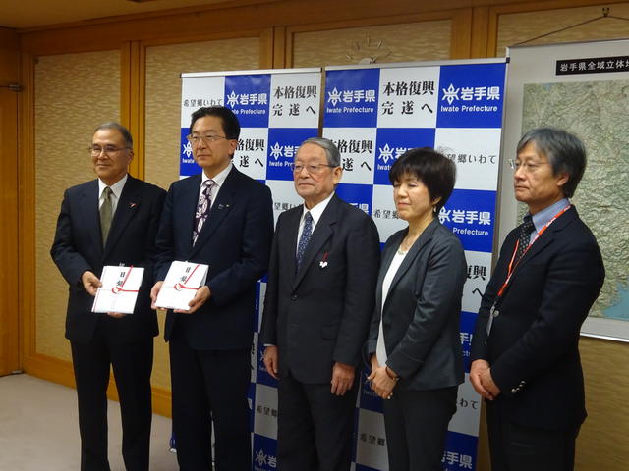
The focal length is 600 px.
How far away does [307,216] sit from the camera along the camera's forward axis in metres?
2.39

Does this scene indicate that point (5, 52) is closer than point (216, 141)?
No

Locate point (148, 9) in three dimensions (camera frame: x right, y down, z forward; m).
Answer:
(-1.04, -1.42, 3.76)

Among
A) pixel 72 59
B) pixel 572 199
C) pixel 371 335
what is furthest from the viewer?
pixel 72 59

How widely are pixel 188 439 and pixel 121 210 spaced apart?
1.06 m

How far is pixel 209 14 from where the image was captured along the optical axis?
364cm

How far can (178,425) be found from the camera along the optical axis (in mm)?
2643

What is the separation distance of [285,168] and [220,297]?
84 centimetres

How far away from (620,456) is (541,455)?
3.45 feet

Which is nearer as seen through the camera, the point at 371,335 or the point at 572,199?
the point at 371,335

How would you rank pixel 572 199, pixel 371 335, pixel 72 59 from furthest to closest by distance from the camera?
1. pixel 72 59
2. pixel 572 199
3. pixel 371 335

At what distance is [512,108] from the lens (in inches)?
106

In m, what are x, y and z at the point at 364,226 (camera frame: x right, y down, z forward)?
(0.19, -0.04, 2.28)

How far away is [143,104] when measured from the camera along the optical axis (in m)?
3.99

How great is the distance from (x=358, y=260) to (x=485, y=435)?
1259 millimetres

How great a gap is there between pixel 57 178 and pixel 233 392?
2699mm

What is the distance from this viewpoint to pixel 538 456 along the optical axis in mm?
1832

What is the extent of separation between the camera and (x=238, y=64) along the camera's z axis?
3586 mm

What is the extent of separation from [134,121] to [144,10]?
71 cm

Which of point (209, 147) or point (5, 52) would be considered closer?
point (209, 147)

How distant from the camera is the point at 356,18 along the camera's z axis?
3109 millimetres

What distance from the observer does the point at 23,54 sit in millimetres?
4527

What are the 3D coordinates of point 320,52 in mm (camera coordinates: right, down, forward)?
(35, -999, 3266)
